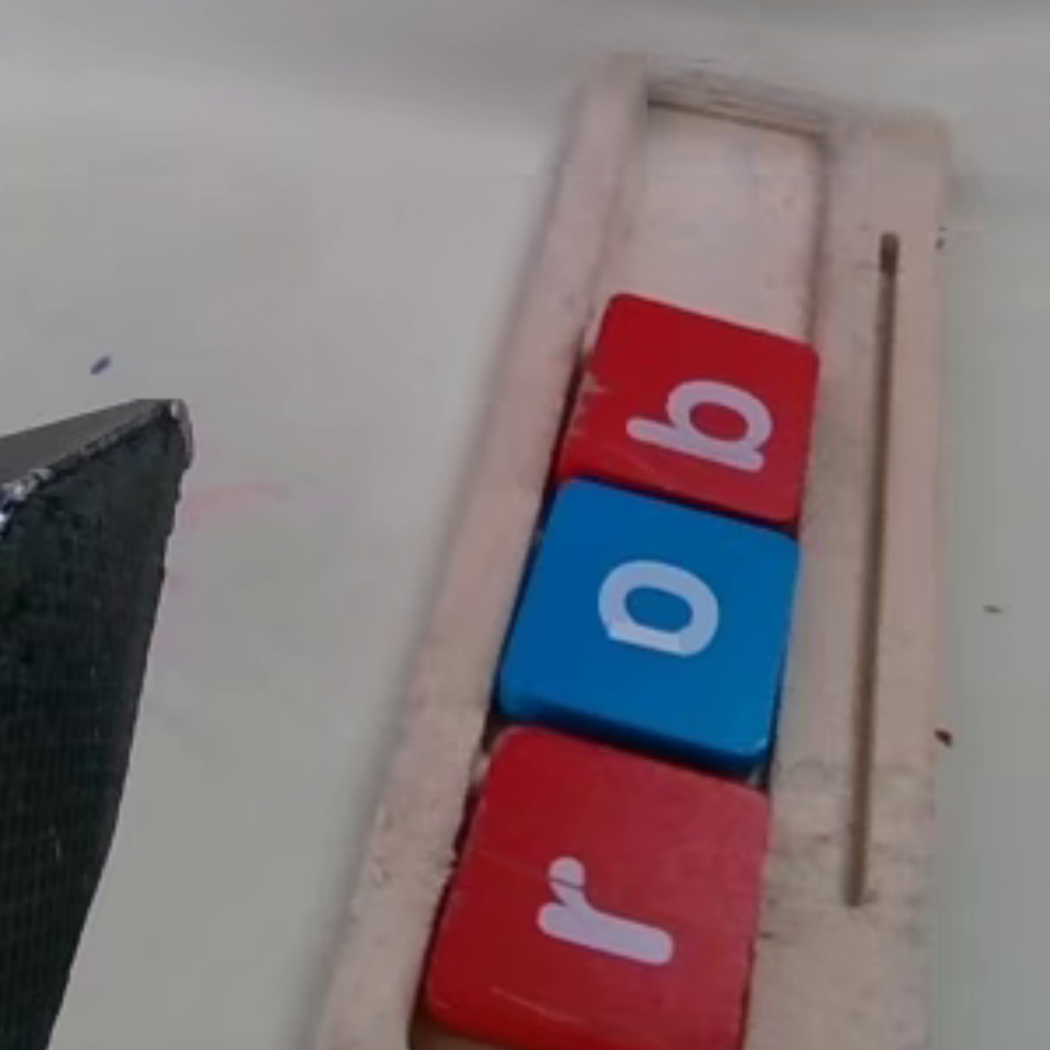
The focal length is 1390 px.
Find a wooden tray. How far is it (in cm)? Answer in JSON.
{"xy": [712, 194], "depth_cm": 22.4}
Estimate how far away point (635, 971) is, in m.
0.138
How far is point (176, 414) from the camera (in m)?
0.101
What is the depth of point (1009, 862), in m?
0.157
